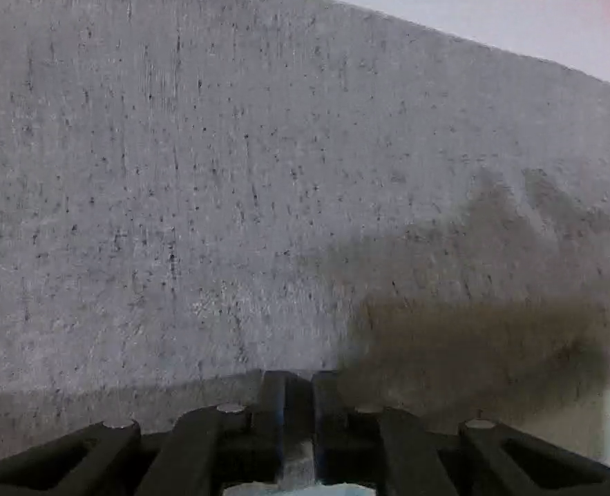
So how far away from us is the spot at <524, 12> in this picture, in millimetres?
378 mm
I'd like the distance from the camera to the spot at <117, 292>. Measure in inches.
5.9 in
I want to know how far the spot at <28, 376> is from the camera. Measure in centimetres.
13.4 cm
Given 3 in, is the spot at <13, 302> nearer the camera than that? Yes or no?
no
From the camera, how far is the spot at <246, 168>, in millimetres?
181 mm
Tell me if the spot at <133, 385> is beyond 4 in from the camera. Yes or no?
yes
